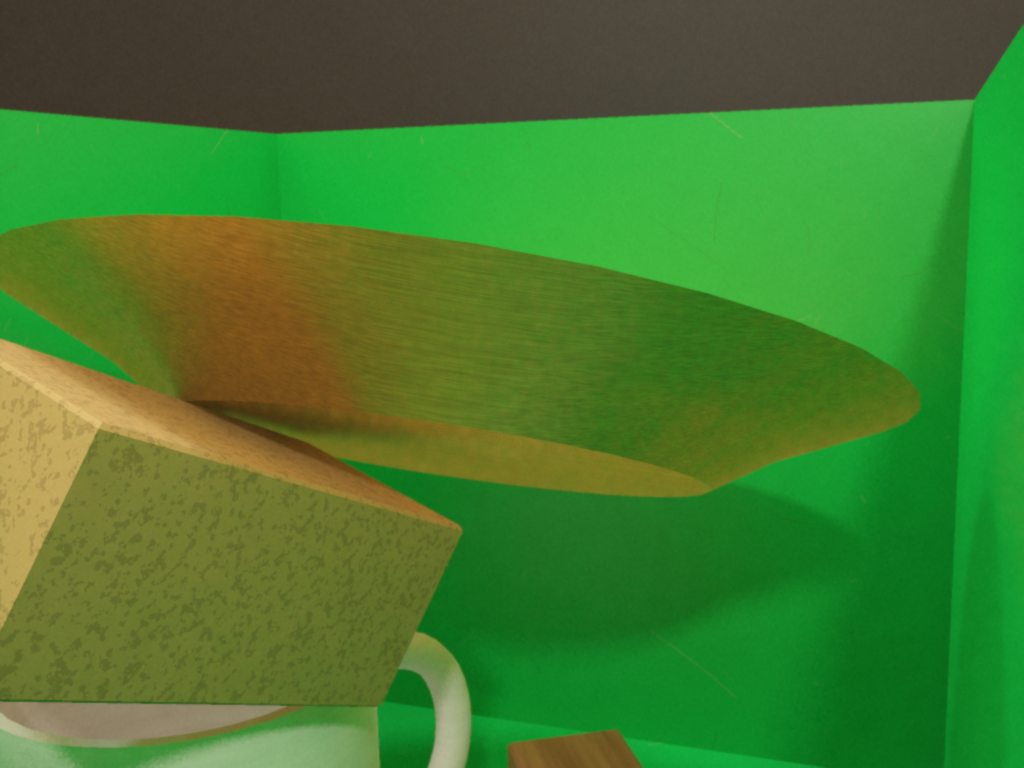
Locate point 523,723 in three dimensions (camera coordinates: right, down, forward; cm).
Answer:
(0.4, 12.6, 40.5)

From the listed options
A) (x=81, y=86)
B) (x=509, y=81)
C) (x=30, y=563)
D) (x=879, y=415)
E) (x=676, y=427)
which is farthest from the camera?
(x=81, y=86)

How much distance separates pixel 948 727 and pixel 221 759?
0.749ft

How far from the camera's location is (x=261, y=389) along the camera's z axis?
20.1 centimetres

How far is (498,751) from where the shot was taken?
38.4cm

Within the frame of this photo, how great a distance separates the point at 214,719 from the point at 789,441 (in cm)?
17.4

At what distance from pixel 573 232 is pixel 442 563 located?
0.168 m

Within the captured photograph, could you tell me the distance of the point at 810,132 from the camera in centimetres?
33.7

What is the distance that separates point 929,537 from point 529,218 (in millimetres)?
166

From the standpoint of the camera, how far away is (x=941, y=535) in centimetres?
34.3

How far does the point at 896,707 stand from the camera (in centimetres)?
35.7

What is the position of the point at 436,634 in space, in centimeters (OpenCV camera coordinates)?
(-2.8, 9.4, 41.2)

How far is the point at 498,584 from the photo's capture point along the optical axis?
1.311ft

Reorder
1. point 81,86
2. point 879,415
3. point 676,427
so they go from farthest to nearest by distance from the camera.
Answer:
point 81,86 > point 879,415 > point 676,427

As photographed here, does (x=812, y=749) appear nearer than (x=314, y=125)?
Yes

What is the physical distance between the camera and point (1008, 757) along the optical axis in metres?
0.156

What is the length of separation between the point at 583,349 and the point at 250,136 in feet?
0.801

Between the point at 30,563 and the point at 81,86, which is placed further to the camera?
the point at 81,86

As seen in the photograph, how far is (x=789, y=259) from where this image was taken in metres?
0.345

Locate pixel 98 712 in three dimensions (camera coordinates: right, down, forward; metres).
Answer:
(-0.106, 0.084, 0.281)

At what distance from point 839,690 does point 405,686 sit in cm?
16.1

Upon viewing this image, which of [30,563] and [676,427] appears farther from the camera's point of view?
[676,427]

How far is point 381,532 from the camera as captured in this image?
0.687ft
